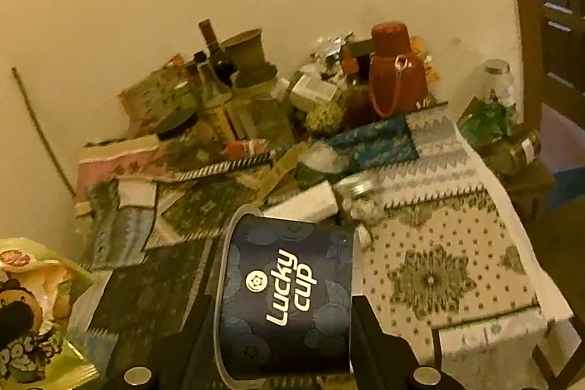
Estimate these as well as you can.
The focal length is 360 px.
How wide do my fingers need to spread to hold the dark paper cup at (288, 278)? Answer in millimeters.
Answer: Maybe 43 millimeters.
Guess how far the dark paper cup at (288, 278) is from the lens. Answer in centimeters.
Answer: The depth is 12 centimeters.
